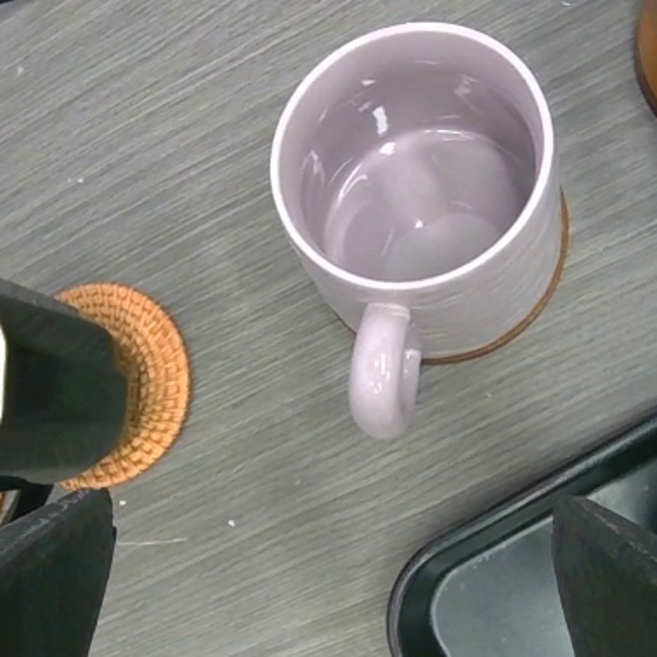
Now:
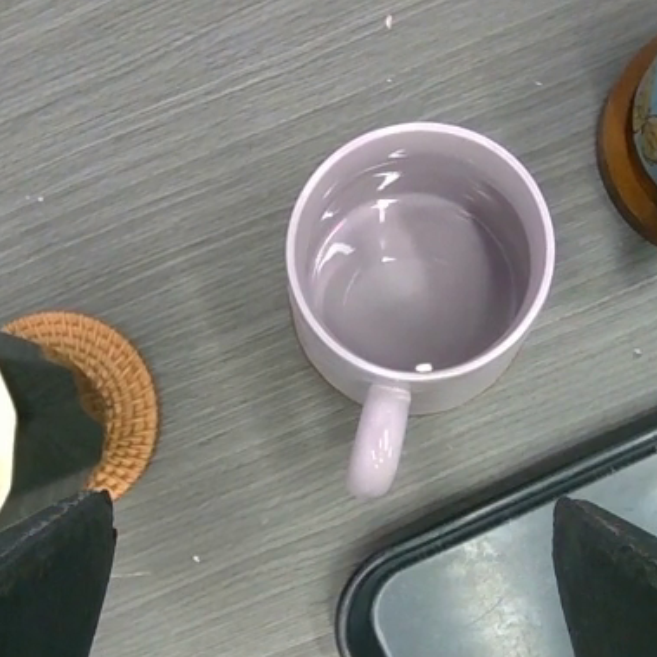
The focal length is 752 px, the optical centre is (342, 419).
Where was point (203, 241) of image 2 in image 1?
[230, 204]
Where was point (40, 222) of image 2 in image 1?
[81, 202]
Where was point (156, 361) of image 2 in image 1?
[188, 326]
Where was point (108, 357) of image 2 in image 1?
[141, 324]
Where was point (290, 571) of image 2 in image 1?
[325, 533]
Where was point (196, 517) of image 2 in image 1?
[231, 480]
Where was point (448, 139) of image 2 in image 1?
[431, 38]
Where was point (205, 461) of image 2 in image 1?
[238, 423]
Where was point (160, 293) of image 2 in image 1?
[191, 259]
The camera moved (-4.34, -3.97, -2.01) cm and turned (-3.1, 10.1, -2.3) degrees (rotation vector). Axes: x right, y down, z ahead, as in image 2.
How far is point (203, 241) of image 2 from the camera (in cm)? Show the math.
In image 1: (230, 204)
Lens distortion: small
With the camera's turn undone = (230, 204) rotated by (3.1, -10.1, 2.3) degrees = (96, 141)
Parallax in x = 96 - 203 = -107 px
Pixels from centre = 96 - 342 = -246 px
Depth = (focal length * move right - pixels from centre * move ahead) / parallax = (752 * (-4.34) - (-246) * (-2.01)) / (-107) = (-3263.68 - 494.46) / (-107) = -3758.14 / (-107) = 35.1 cm
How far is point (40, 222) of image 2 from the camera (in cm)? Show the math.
In image 1: (81, 202)
Lens distortion: small
With the camera's turn undone = (81, 202) rotated by (3.1, -10.1, 2.3) degrees = (-75, 123)
Parallax in x = -75 - 40 = -115 px
Pixels from centre = -75 - 342 = -417 px
Depth = (focal length * move right - pixels from centre * move ahead) / parallax = (752 * (-4.34) - (-417) * (-2.01)) / (-115) = (-3263.68 - 838.17) / (-115) = -4101.85 / (-115) = 35.7 cm
